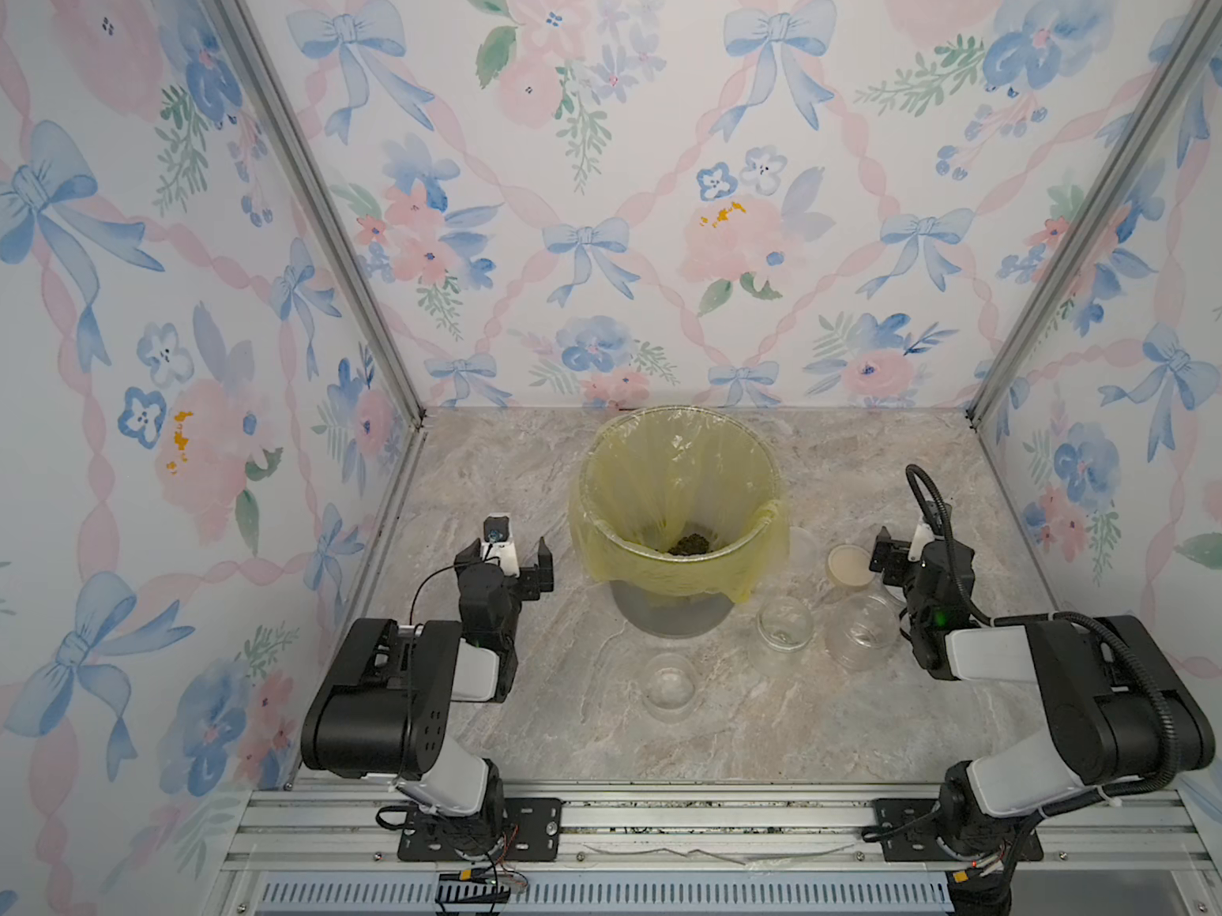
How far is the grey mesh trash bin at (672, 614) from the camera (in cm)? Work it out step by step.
Real size ≈ 17.3 cm
Edge pixels: (618, 608), (725, 619)
Apparent size = sqrt((725 - 618)^2 + (619 - 608)^2) = 108 px
Focal length ≈ 590 px
Depth = focal length * real size / apparent size = 590 * 17.3 / 108 = 94.5 cm
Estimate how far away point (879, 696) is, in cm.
87.3
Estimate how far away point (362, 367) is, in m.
1.083
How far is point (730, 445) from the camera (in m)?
0.848
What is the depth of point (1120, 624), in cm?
51.2
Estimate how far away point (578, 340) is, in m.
1.141
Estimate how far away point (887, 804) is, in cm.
77.6
